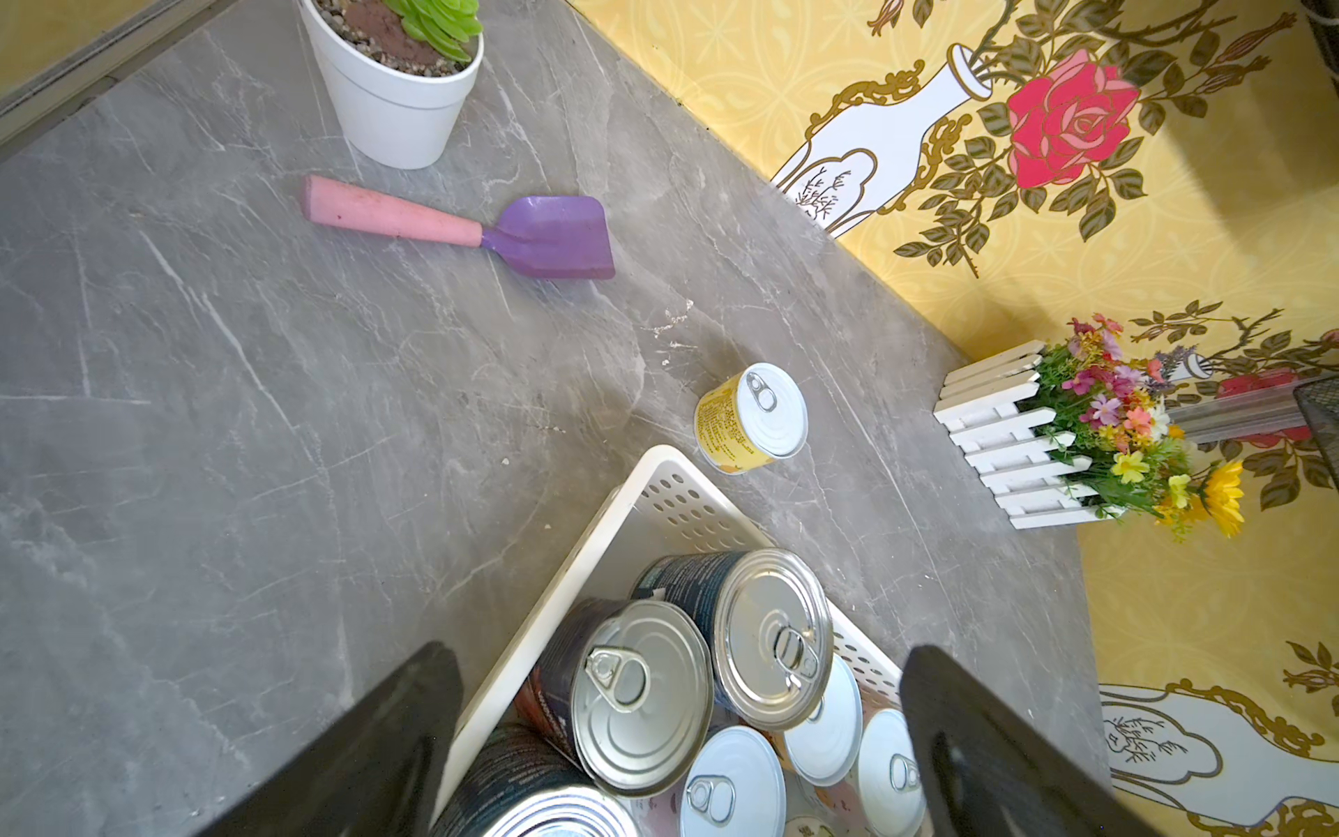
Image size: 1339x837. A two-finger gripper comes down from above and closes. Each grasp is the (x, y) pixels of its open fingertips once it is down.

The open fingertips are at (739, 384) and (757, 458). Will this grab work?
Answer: No

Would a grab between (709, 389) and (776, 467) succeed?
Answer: Yes

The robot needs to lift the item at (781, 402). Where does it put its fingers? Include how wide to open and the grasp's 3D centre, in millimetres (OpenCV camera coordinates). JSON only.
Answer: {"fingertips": [[727, 370], [769, 474]], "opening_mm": 90, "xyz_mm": [64, 12, 398]}

